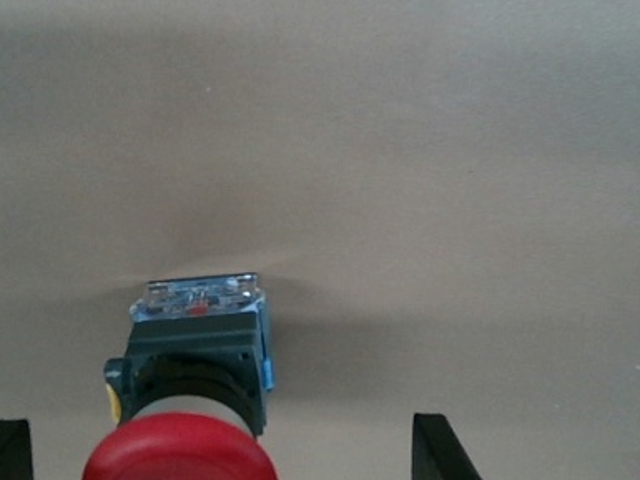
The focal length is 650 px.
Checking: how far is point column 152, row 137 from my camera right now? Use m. 0.172m
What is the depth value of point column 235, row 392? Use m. 0.147m
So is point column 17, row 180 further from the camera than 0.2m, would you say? no
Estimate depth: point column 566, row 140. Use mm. 186mm
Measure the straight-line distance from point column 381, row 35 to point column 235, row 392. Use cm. 9.8cm
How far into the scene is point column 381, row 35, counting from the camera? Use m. 0.170m
